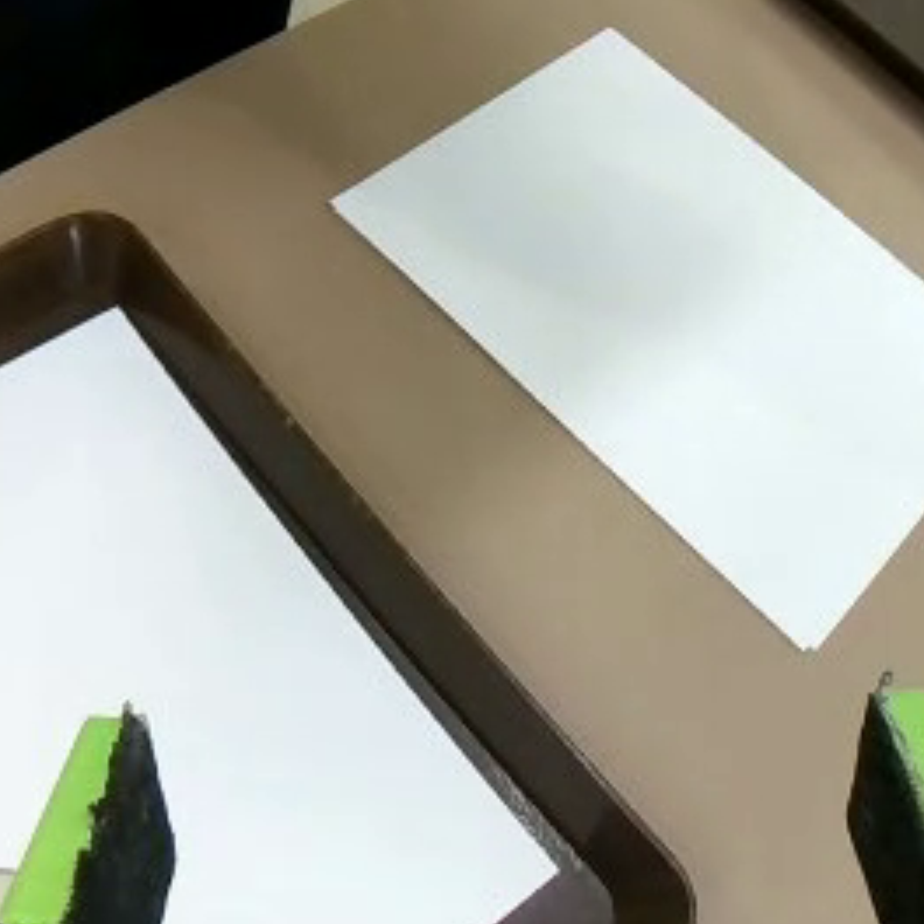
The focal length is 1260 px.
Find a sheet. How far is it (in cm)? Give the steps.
Location: (754, 365)
Edges: (484, 106), (920, 517)
Size in pixels = √((920 - 484)² + (517 - 106)²) = 599 px
Physical size ≈ 29.7 cm
Depth = focal length · physical size / size in pixels = 1260 · 29.7 / 599 = 62.5 cm
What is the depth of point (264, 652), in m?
0.465
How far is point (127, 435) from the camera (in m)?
0.502
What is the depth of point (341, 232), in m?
0.583
